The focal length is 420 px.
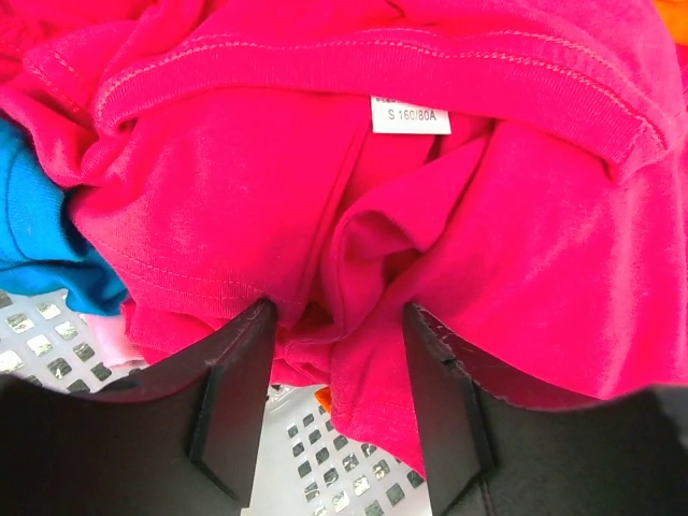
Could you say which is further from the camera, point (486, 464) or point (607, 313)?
point (607, 313)

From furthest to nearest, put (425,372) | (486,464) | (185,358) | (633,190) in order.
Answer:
(633,190)
(425,372)
(185,358)
(486,464)

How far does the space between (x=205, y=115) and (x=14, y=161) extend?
0.194ft

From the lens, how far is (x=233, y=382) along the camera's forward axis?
9.5 cm

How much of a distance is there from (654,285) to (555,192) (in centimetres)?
5.2

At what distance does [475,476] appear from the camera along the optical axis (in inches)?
2.79

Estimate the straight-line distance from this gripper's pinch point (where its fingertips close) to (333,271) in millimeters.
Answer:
32

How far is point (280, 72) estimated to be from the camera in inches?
4.64

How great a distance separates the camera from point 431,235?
12.2 cm

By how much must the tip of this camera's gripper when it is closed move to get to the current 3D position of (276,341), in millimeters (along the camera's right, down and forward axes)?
(-23, 9, 1)

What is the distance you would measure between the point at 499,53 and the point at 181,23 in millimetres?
102

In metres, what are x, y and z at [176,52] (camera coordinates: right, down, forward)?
(-0.048, -0.059, 0.118)

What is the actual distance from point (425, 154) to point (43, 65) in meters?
0.123

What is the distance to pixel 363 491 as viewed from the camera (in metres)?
0.168

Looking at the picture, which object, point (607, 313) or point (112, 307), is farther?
point (112, 307)

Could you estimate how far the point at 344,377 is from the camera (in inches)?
6.07

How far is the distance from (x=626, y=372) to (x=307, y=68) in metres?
0.142

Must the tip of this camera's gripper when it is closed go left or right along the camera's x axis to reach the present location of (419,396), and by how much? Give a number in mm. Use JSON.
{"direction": "right", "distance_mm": 24}

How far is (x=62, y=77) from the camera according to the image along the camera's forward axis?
5.22 inches

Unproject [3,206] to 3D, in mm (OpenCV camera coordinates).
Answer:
(-103, -17, 125)

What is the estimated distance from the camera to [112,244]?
13.0 centimetres

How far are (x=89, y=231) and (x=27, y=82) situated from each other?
0.051m

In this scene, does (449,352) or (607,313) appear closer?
(449,352)

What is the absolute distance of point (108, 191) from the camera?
0.129 meters

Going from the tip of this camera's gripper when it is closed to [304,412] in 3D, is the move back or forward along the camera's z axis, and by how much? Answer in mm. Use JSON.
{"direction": "forward", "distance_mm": 72}

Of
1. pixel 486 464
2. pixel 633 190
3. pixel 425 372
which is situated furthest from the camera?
pixel 633 190

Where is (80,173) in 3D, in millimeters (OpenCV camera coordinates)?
(-80, -27, 125)
